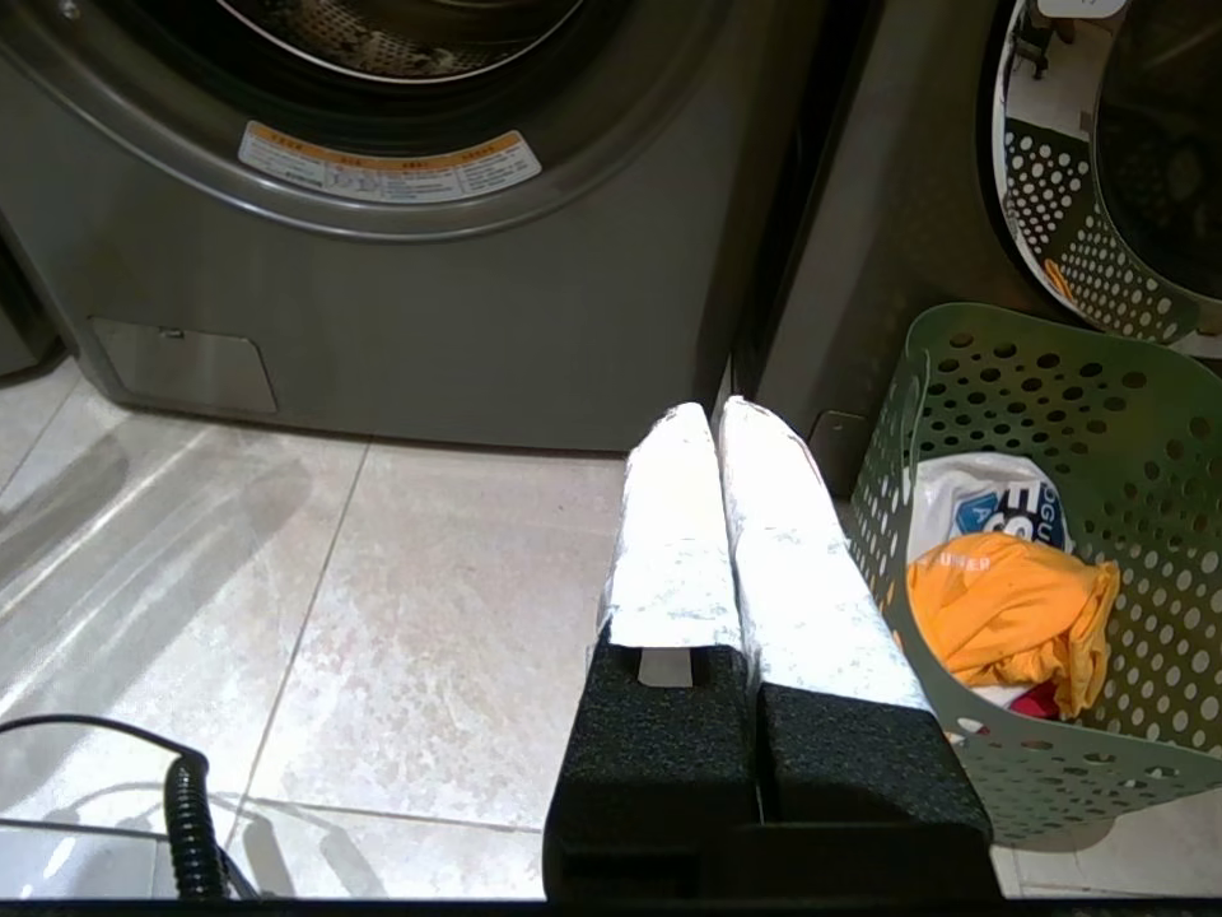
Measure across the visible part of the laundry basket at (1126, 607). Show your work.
Real size: about 38.2 cm
Edges: (1044, 322), (1181, 796)
Apparent size = sqrt((1181 - 1044)^2 + (796 - 322)^2) = 493 px
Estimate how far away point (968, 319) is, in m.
0.712
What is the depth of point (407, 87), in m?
0.700
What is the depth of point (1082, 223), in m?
0.626
